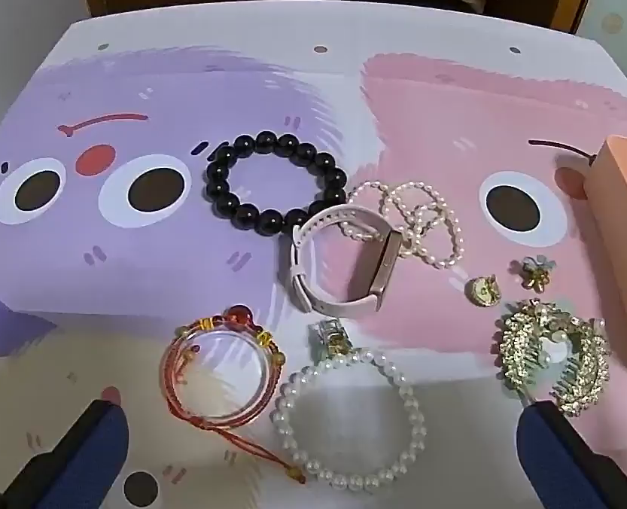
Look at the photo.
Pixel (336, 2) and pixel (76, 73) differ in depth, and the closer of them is pixel (76, 73).
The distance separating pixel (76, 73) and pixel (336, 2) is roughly 0.291m.
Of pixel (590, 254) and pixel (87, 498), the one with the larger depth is pixel (590, 254).
